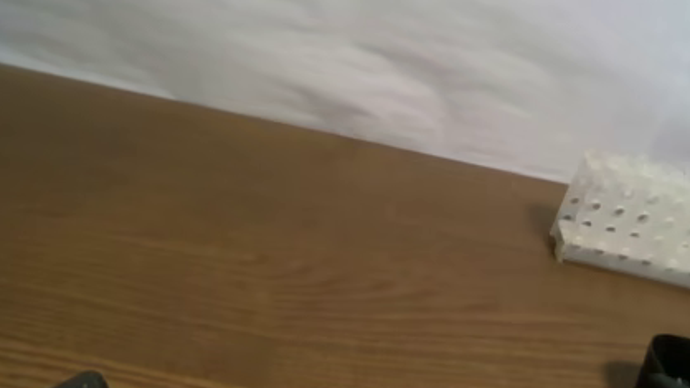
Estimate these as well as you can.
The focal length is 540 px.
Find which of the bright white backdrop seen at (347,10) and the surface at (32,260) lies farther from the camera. bright white backdrop seen at (347,10)
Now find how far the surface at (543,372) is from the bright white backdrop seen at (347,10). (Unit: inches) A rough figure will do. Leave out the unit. 16
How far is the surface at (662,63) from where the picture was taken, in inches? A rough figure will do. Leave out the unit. 22
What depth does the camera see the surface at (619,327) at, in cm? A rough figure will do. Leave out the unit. 41
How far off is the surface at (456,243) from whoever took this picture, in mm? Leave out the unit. 477
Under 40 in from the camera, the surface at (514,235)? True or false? True
